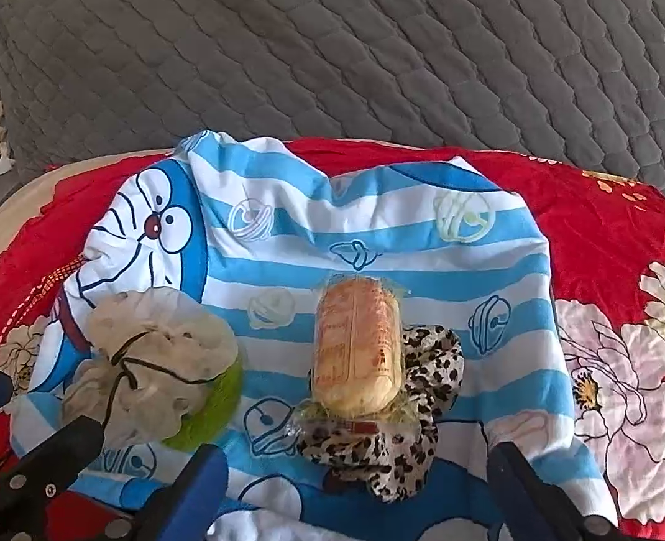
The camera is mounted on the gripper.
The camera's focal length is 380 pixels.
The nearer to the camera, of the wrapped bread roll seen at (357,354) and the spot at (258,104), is the wrapped bread roll seen at (357,354).
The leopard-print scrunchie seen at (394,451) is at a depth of 0.156 m.
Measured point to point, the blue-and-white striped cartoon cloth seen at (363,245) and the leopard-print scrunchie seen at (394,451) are 0.135 m apart.
